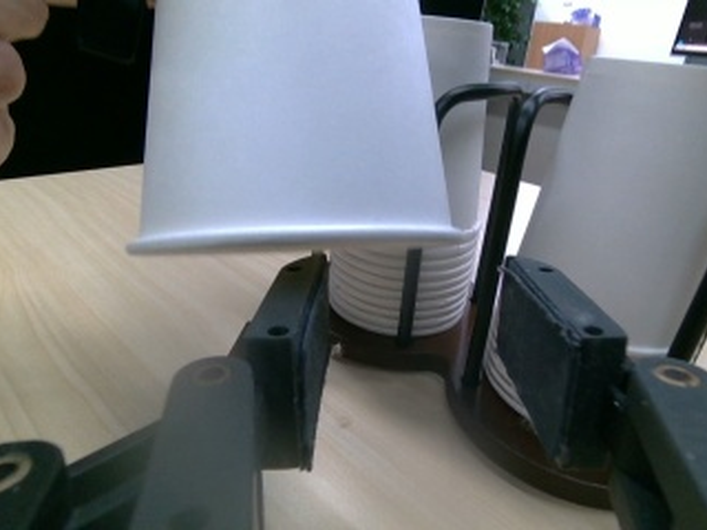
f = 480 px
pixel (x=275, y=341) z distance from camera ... 7.2 centimeters.
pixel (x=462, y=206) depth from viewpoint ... 21.9 centimeters.
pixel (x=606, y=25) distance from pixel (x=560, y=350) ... 280.6 centimeters.
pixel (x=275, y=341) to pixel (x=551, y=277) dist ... 5.6 centimeters.
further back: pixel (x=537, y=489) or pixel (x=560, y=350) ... Pixel (x=537, y=489).
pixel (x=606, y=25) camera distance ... 230.1 centimeters.
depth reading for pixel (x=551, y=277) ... 9.3 centimeters.
